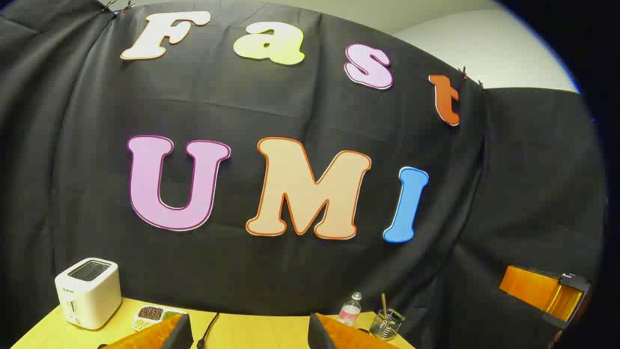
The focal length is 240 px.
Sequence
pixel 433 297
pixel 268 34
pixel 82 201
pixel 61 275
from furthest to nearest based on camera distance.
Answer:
1. pixel 433 297
2. pixel 268 34
3. pixel 82 201
4. pixel 61 275

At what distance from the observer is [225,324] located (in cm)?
52.5

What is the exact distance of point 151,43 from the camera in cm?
56.5

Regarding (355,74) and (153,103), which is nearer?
(153,103)

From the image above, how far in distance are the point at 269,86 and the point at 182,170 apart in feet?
1.21

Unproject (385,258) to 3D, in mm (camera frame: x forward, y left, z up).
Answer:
(750, -272, -310)

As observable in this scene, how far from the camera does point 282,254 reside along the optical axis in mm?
641

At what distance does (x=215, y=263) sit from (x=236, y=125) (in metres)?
0.44

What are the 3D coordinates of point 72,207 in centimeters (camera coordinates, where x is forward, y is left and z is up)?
(44.1, 69.3, -7.4)

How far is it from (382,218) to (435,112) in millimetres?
539

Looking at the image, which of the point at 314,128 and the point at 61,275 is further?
the point at 314,128

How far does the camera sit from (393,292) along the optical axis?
0.76 m

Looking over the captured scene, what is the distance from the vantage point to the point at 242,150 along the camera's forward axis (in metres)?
0.61

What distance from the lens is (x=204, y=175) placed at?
1.905ft

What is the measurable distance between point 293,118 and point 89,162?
619 millimetres

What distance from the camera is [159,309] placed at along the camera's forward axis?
0.48 m

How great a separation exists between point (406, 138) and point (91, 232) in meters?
1.07

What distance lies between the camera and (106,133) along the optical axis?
0.50 meters

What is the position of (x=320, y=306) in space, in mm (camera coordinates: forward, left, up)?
(674, -58, -481)

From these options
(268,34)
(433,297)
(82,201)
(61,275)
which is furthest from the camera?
(433,297)

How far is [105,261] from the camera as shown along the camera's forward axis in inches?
18.16

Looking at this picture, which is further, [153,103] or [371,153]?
[371,153]

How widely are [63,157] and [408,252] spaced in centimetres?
122.9
